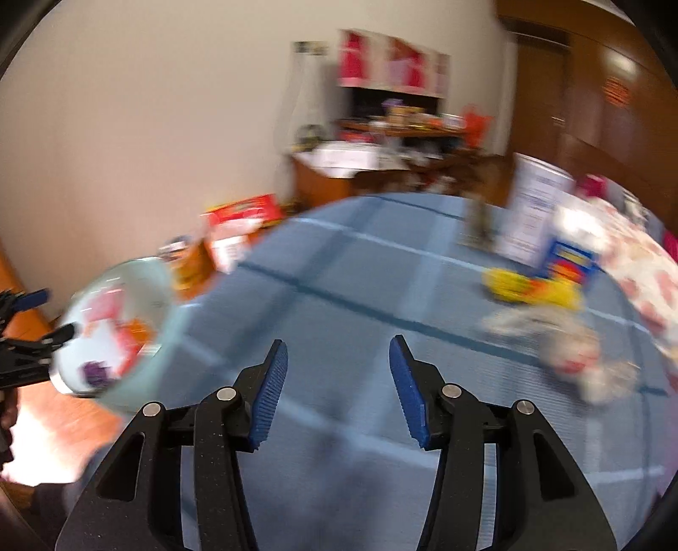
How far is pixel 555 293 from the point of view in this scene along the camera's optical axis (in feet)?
0.602

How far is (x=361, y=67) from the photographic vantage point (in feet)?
3.423

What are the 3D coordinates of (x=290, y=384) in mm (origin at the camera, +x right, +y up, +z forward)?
(-32, -76, 175)

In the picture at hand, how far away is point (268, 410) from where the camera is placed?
0.082 metres

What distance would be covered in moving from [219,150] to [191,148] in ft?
0.488

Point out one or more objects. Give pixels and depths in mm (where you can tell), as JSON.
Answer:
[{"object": "crumpled clear bag", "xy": [572, 355]}, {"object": "bin", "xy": [157, 292], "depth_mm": 335}, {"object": "yellow wrapper", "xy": [530, 290], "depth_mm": 211}]

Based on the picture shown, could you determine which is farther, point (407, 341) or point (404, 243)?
point (404, 243)

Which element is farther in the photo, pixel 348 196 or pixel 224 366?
pixel 348 196

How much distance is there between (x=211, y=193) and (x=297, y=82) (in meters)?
0.759

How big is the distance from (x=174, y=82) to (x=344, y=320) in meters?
1.298

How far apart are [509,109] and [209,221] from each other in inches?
155.81

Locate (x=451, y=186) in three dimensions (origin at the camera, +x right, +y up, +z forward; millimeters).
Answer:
(837, 663, 1678)

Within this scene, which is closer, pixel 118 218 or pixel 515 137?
pixel 118 218

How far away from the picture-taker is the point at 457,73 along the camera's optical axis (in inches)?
66.99

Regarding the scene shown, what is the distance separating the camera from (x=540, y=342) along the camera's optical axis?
0.189 metres

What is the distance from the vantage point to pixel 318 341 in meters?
0.204

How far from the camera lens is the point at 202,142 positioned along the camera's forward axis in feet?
3.372

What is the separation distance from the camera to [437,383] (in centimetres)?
8.2
